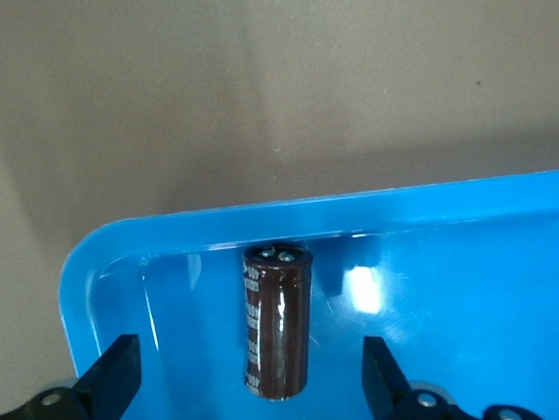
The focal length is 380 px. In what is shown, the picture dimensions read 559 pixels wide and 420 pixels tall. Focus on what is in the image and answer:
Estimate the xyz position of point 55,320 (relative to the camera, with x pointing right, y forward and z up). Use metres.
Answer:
(-0.112, 0.186, -0.055)

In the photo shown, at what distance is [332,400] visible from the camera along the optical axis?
19.3 cm

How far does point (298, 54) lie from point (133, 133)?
0.259 ft

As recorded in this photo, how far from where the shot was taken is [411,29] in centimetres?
15.6

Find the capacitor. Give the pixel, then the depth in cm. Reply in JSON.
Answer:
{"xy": [276, 322], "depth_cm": 15.4}

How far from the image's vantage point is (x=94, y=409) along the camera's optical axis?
113 mm

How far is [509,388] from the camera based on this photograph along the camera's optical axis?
191mm

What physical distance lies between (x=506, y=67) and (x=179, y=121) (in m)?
0.141

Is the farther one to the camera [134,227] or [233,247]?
[233,247]

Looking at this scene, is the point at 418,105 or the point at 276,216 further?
the point at 418,105

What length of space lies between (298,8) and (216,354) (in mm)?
162

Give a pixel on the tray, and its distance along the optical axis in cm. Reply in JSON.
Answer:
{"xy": [506, 269], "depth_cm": 17.7}

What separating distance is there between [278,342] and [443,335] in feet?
0.280

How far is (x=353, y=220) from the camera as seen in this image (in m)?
0.142

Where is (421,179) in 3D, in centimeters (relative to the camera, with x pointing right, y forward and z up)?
(6.4, 17.0, 1.4)

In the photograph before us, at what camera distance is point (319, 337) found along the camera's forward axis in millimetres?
185

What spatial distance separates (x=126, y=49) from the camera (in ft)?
0.519

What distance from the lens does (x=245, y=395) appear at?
7.58 inches
